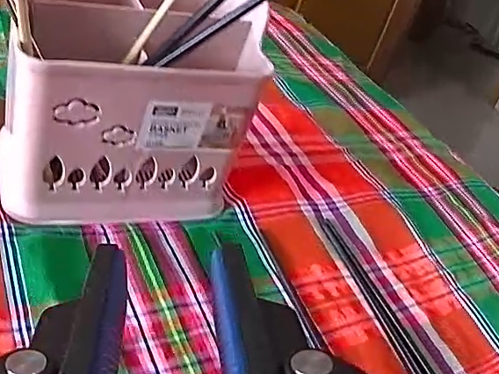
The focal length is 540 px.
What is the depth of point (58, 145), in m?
0.291
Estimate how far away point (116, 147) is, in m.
0.302
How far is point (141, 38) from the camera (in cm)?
30.6
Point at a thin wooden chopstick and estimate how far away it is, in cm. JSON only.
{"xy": [158, 18], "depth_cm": 30.0}
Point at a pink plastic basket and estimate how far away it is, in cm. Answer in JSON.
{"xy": [99, 141], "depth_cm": 29.7}
